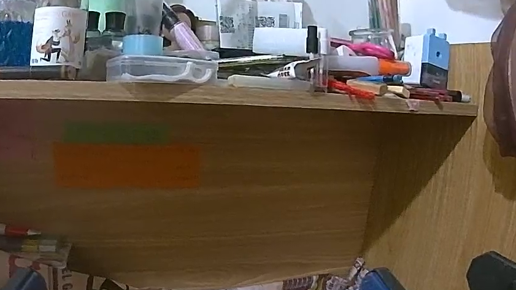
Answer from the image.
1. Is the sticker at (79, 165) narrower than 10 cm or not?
Yes
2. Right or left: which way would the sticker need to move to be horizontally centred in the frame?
Right
